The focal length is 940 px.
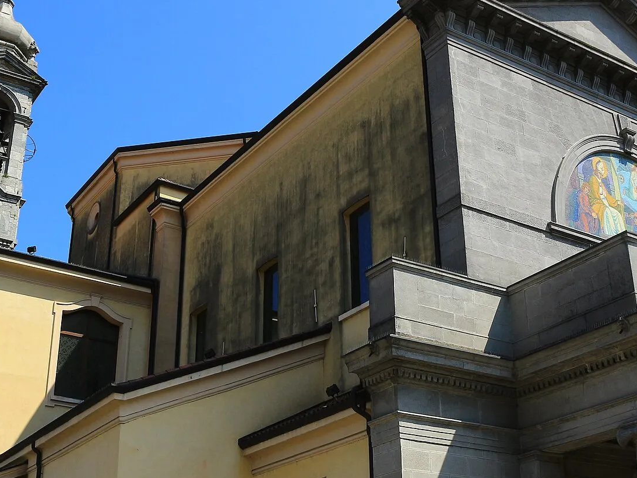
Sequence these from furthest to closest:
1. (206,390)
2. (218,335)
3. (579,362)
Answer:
(218,335) > (206,390) > (579,362)

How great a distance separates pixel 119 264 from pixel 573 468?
15927mm

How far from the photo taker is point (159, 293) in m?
22.7

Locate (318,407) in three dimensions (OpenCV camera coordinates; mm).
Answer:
(0, 2383, 13440)

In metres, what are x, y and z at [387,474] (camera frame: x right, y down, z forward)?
(0.85, 2.90, 11.76)

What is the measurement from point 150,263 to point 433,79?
10836 mm

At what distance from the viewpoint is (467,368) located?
40.5 ft

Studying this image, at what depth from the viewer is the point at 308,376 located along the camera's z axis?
51.5ft

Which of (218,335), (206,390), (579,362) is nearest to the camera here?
(579,362)

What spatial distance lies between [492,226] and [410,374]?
329 cm

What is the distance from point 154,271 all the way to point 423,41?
10.3 metres

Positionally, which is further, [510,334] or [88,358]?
[88,358]

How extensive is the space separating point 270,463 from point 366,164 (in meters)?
5.49

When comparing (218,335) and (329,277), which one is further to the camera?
(218,335)

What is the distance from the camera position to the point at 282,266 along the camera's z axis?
18.7 metres

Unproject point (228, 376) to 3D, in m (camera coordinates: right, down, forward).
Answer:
(-1.42, 2.18, 15.04)

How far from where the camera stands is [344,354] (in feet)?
50.0

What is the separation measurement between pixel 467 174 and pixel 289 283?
16.9 feet

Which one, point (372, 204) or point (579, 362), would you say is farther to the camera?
point (372, 204)

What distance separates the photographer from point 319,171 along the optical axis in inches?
711

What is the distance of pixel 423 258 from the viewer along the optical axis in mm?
14710

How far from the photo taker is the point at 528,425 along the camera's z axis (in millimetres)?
12662

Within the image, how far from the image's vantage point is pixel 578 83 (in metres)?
17.0
